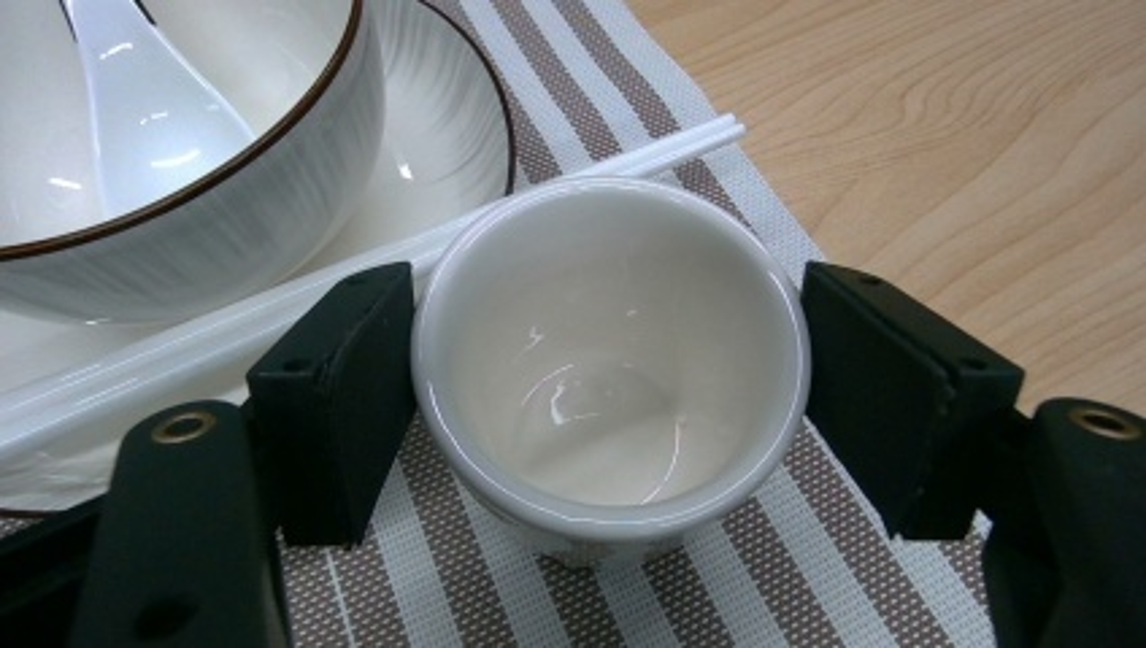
Am I right that the cup is wider than 2 in?
a. No
b. Yes
b
Work out whether the plate or the cup is the more distant one.
a. the plate
b. the cup
a
